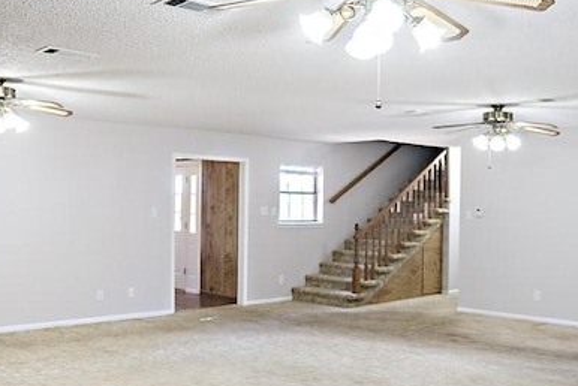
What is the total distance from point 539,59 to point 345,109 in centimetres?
255

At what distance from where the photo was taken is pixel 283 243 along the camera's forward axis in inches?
375

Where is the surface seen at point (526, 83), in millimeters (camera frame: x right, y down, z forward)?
(1770, -820, 5092)

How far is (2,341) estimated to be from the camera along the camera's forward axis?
6400 mm

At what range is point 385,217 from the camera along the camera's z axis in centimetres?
997

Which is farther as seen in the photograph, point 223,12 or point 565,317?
point 565,317

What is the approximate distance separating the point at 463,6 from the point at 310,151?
6.64m

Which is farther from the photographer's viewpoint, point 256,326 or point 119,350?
point 256,326

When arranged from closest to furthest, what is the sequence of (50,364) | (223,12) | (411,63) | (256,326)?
1. (223,12)
2. (411,63)
3. (50,364)
4. (256,326)

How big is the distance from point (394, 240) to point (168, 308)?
355 cm

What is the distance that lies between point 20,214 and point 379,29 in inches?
222

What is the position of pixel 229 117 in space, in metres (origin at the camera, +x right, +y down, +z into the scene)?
(-0.62, -0.79, 7.20)

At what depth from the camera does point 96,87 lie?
547 cm

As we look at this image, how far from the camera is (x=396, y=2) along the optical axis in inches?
98.4

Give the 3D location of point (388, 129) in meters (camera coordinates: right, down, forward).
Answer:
(1.19, -0.76, 8.18)

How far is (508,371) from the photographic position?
552 cm

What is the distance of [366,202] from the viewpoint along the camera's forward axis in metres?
10.7

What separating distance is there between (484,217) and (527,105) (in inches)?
104

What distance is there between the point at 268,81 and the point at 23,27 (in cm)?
192

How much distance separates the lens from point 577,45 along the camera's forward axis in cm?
394

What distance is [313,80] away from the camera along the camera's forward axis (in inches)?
199

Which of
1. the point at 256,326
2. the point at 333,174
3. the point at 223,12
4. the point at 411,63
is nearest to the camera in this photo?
the point at 223,12
